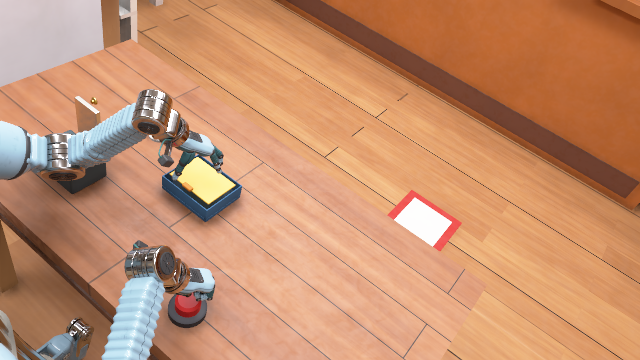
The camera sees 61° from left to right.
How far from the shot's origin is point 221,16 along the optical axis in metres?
3.541

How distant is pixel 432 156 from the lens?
300.1 centimetres

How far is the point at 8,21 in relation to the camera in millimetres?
1651

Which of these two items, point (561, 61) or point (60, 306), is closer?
point (60, 306)

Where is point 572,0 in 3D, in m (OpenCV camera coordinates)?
(1.279, -0.909, 2.727)

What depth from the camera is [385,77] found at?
3.469 metres

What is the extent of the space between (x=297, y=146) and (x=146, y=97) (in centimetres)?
180.4

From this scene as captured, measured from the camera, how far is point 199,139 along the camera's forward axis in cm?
112.9

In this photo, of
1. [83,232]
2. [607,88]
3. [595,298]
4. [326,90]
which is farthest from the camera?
[326,90]

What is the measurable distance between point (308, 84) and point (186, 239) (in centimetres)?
204.7

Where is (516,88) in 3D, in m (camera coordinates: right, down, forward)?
(1.139, -0.530, 3.120)

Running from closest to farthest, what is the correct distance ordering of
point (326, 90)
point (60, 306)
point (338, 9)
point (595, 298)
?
point (60, 306) < point (595, 298) < point (326, 90) < point (338, 9)

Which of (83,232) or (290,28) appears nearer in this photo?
(83,232)

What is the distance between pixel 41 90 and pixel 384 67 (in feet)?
7.822

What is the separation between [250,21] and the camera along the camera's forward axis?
358.0 cm

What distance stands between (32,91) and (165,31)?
183.1 centimetres

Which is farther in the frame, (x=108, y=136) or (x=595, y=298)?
(x=595, y=298)

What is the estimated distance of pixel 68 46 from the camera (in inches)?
74.17

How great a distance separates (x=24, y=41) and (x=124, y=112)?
93.8cm

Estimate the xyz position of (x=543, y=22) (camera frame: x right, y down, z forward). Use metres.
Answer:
(1.187, -0.837, 2.860)

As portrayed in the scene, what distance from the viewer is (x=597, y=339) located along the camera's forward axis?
235.5cm

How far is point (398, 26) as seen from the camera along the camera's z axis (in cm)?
337.8

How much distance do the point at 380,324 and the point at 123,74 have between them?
3.648ft
